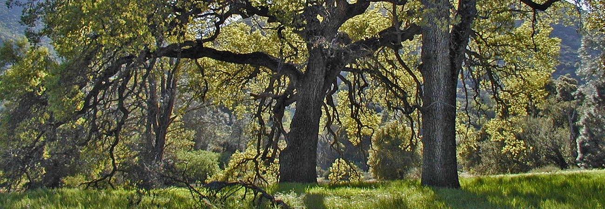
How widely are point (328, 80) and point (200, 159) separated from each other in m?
29.6

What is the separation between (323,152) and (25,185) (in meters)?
49.3

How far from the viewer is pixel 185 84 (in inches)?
840

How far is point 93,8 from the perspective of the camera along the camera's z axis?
23.3 feet

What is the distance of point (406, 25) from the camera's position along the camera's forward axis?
12.6 meters

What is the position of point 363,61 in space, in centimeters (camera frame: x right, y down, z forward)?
(147, -104, 1033)

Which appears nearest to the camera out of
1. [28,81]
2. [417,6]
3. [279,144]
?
[417,6]

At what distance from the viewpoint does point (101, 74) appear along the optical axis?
838 centimetres

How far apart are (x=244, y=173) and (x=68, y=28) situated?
750cm

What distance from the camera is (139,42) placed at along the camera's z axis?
735cm

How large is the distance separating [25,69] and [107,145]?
13.1 meters

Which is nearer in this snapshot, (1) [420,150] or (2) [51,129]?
(2) [51,129]

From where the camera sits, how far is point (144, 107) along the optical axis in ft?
53.0

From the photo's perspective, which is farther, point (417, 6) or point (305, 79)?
point (305, 79)

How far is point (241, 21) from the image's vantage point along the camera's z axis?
18.4 metres

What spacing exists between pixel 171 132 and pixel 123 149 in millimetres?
11342

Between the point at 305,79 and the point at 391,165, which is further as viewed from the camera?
the point at 391,165

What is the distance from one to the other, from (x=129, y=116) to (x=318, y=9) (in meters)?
20.2

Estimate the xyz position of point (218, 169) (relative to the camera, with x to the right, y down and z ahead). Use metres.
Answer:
(-7.51, 5.79, 38.31)

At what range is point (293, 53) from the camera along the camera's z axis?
45.8 feet

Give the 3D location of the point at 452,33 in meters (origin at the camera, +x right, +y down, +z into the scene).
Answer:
(3.16, -1.50, 8.98)

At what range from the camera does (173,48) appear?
29.7ft

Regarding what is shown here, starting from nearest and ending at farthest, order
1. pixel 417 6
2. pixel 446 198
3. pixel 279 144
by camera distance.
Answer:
1. pixel 446 198
2. pixel 417 6
3. pixel 279 144
